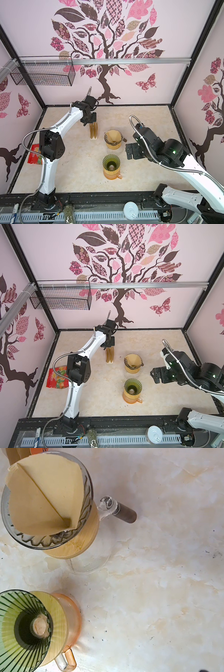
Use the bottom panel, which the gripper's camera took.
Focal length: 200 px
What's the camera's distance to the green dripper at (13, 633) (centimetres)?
26.9

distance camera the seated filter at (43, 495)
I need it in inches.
9.9

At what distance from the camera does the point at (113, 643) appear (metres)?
0.351

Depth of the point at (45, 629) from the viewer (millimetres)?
284

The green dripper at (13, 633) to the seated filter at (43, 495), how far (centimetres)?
18.5

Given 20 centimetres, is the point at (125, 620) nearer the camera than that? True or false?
false

